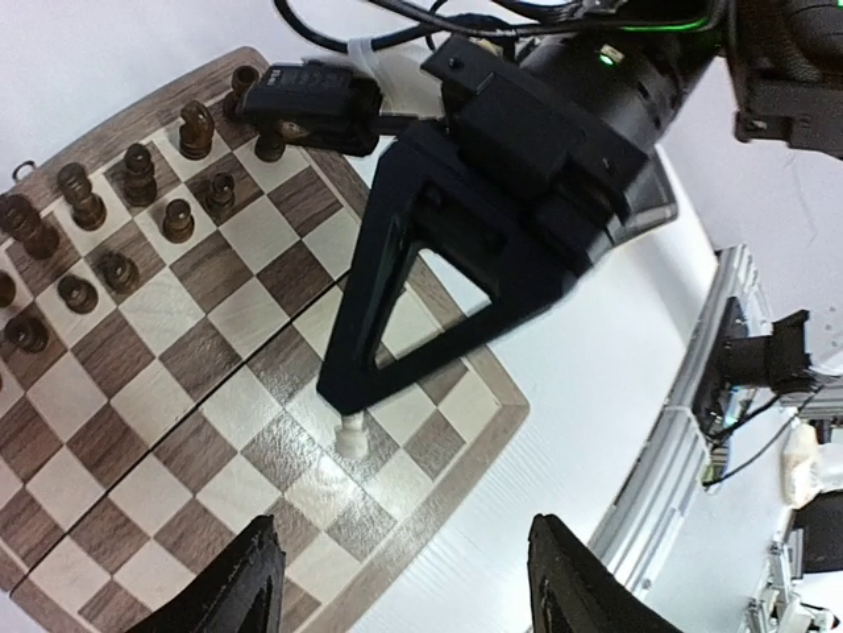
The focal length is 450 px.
fingers to the cream-white pawn forward along the gripper's axis:
107 millimetres
tool tip to the board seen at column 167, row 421:
138 millimetres
lateral correction for the cream-white pawn:
left
